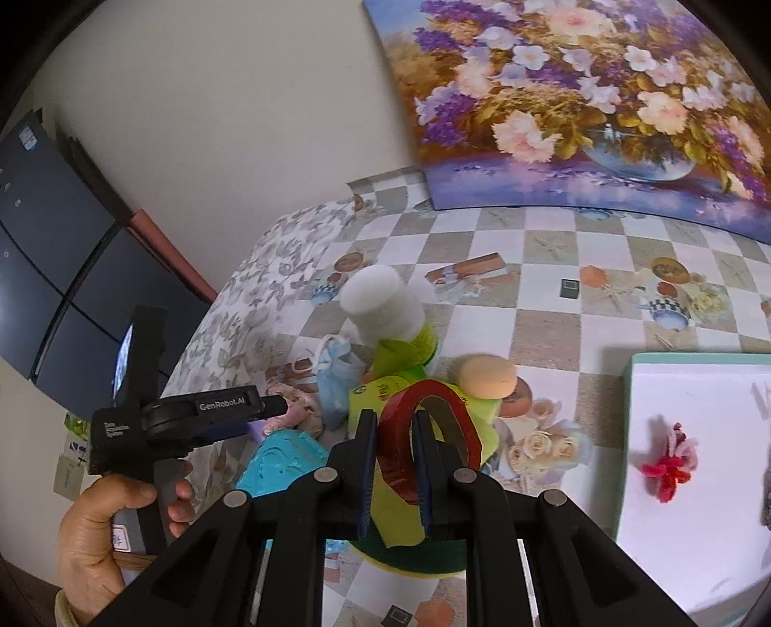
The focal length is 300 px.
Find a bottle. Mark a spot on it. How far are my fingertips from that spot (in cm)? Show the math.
Where the fingertips would meet: pixel (392, 421), depth ≈ 12.9 cm
Bottle: pixel (376, 299), depth ≈ 20.7 cm
Ahead = object depth - fingertip depth = 20.7 - 12.9 = 7.8 cm
Right of the fingertips ≈ -1.1 cm
Down from the fingertips ≈ -6.5 cm
Straight-line distance = √(ahead² + right² + down²) = √(7.8² + (-1.1)² + (-6.5)²) = 10.2 cm
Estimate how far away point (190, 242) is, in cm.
104.3
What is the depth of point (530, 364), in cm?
23.5
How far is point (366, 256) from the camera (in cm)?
41.9
